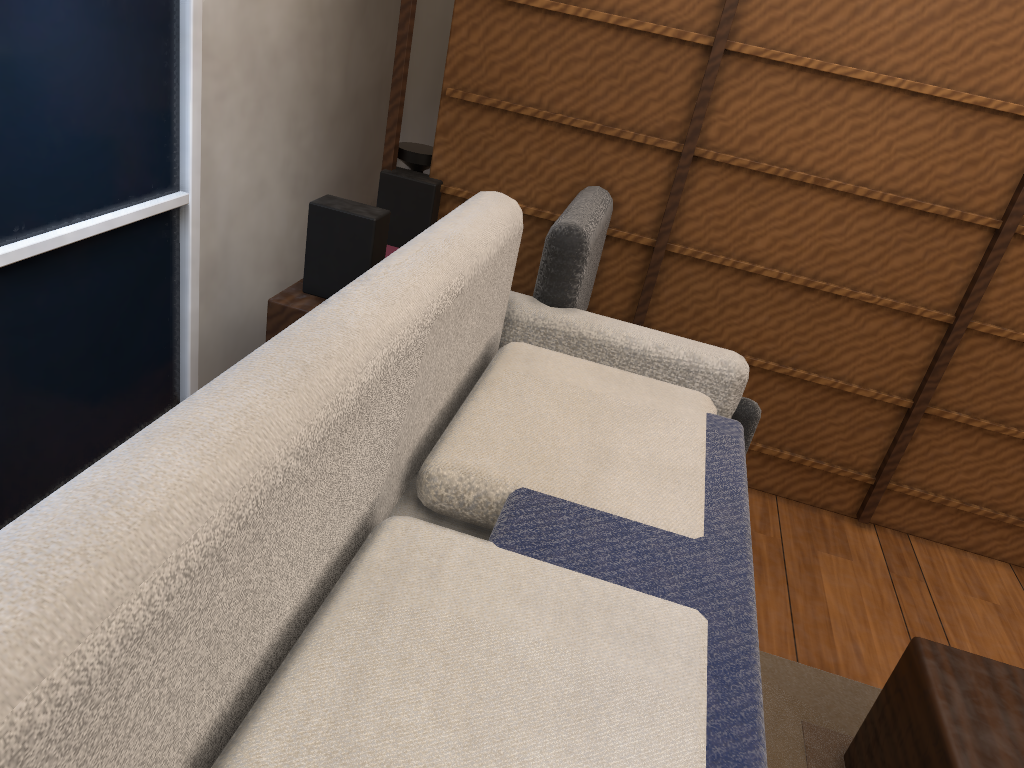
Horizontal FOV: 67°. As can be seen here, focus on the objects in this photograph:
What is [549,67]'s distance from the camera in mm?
2666

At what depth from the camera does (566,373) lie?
2.070 metres

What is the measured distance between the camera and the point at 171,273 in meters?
2.429

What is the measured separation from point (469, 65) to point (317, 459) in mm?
2051

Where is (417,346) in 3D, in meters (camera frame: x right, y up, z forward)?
(-0.173, 0.069, 1.431)

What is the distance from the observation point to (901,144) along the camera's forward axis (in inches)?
99.01

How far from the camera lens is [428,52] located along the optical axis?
12.670ft

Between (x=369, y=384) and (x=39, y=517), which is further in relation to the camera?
(x=369, y=384)

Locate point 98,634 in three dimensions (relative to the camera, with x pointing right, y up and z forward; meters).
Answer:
(-0.362, -0.219, 0.682)

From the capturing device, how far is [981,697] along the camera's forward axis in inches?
66.09

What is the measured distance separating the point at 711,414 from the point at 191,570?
1498 millimetres

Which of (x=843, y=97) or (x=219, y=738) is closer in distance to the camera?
(x=219, y=738)

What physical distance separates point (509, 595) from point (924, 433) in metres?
2.221

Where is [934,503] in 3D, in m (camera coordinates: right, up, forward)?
(1.617, -0.457, 2.986)

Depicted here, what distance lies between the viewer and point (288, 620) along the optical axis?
1149 mm

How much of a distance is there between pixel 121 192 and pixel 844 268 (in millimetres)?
2294

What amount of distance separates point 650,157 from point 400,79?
0.922 meters

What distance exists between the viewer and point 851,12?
2399mm

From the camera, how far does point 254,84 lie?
270.9 cm

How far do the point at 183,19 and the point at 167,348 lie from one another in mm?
987

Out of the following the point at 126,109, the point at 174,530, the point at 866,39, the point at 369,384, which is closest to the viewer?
the point at 174,530

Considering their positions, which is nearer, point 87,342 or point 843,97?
point 87,342

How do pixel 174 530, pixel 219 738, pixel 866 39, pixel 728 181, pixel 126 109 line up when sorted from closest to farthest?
pixel 174 530 < pixel 219 738 < pixel 126 109 < pixel 866 39 < pixel 728 181
